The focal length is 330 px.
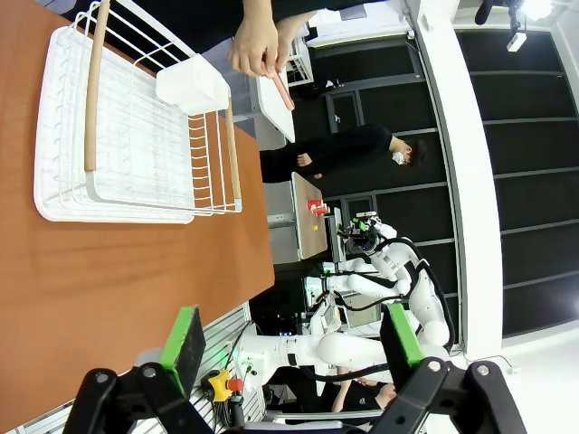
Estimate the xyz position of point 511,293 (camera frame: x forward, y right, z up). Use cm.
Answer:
(342.6, 281.9, -90.8)

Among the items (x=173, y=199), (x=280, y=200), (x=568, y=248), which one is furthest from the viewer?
(x=568, y=248)

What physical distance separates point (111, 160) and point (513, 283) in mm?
4368

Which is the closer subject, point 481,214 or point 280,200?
point 280,200

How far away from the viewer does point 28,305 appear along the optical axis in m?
0.307

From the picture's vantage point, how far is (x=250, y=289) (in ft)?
3.404

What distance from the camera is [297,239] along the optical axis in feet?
7.286

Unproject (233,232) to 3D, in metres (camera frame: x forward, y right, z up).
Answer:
(0.977, -0.167, -0.033)

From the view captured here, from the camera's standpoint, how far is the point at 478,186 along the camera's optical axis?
341.1cm

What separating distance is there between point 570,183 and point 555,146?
530 millimetres

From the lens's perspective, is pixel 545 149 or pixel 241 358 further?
pixel 545 149

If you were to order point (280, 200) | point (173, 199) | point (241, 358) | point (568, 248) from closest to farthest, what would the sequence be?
1. point (173, 199)
2. point (241, 358)
3. point (280, 200)
4. point (568, 248)

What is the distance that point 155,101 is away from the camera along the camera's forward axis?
64.7cm

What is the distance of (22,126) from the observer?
12.50 inches

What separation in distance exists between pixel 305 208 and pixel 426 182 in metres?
2.115

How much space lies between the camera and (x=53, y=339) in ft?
1.096

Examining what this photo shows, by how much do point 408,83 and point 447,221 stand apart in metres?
1.821

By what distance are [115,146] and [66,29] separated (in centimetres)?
23.4

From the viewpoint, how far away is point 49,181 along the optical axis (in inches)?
14.47

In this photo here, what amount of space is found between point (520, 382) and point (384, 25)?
186.40 inches

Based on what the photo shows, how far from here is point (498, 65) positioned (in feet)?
10.788

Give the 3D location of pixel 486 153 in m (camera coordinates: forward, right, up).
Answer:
(3.366, 2.347, 0.818)

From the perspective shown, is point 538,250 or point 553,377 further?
point 538,250
